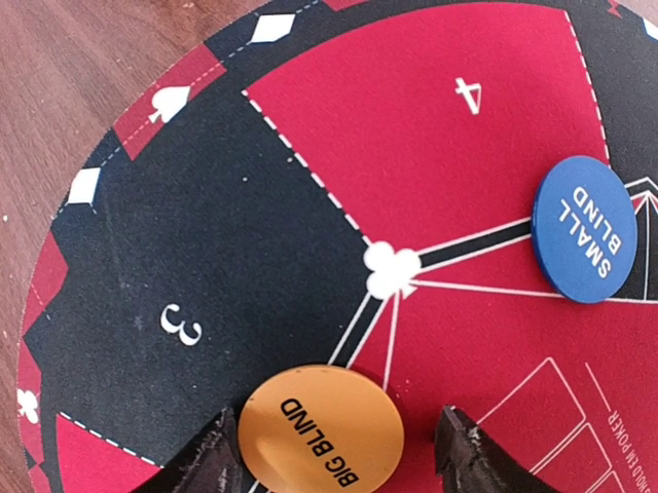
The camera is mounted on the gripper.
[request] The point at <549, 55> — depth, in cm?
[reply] 10.0 centimeters
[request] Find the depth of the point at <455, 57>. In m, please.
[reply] 0.100 meters
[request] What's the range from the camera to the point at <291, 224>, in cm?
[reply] 9.7 centimeters
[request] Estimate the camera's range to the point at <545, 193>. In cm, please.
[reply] 9.4 centimeters
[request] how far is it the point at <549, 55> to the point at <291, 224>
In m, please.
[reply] 0.113 meters
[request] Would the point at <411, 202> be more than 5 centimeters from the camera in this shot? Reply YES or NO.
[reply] YES
